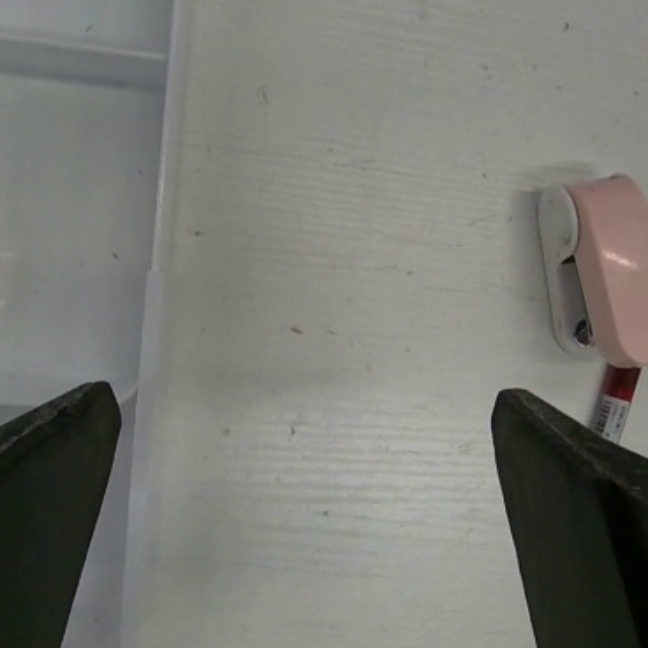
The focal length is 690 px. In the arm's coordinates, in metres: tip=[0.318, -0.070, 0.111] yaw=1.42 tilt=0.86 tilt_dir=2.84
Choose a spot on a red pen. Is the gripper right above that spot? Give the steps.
Red pen: pixel (618, 384)
Spot straight below the gripper: (267, 364)
Error right in the picture ≈ 0.130 m
Error up in the picture ≈ -0.009 m
Picture right, in the arm's axes = (cos(yaw), sin(yaw)) = (cos(1.42), sin(1.42)) = (0.150, 0.989)
Picture up, in the arm's axes = (-sin(yaw), cos(yaw)) = (-0.989, 0.150)
Move = error right * picture right + error up * picture up = 0.130 * (0.150, 0.989) + (-0.009) * (-0.989, 0.150) = (0.028, 0.127) m
Goal = tip + move = (0.318, -0.070) + (0.028, 0.127) = (0.346, 0.057) m
Length of the move = sqrt(0.028^2 + 0.127^2) = 0.130 m
Lined up (within 0.02 m)? 0.130 >= 0.02, so no
